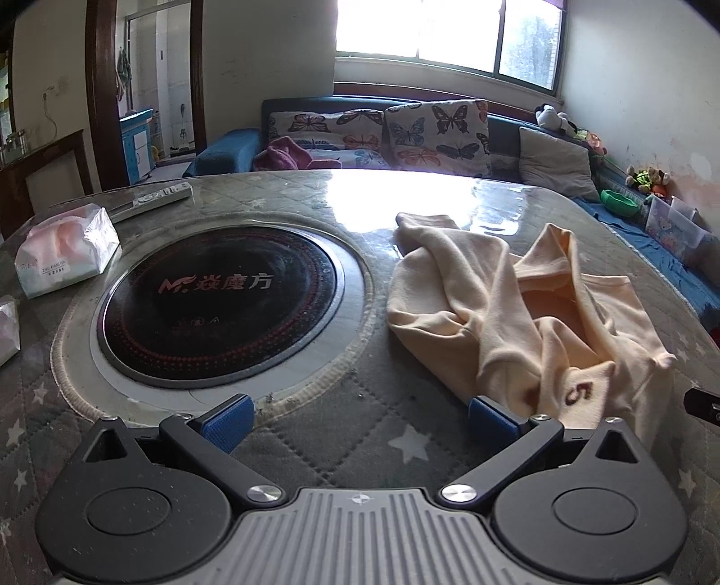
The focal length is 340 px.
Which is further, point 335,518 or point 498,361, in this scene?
point 498,361

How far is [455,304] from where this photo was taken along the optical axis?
0.249 meters

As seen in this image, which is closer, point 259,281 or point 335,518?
point 335,518

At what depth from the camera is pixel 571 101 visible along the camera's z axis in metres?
2.003

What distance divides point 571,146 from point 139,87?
4206 millimetres

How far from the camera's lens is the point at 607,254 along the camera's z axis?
1.287 feet

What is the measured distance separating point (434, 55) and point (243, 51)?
5.010ft

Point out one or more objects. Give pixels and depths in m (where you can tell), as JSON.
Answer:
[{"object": "remote", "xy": [153, 197], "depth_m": 0.407}, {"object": "cream garment", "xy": [517, 315], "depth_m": 0.222}, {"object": "round black induction plate", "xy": [216, 306], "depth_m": 0.261}, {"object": "tissue pack", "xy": [62, 252]}]

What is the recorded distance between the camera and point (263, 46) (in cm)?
133.3

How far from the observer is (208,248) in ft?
1.087

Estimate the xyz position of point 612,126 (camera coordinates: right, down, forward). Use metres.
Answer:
(1.871, -1.426, 1.657)

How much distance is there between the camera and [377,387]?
206 mm

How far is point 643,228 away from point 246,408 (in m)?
2.225

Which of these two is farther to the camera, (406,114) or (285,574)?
(406,114)

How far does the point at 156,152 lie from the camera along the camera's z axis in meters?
2.848

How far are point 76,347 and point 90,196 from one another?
0.515 metres

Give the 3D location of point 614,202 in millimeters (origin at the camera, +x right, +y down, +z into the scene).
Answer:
(1501, -683, 1485)

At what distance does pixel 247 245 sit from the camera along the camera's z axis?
33.8cm
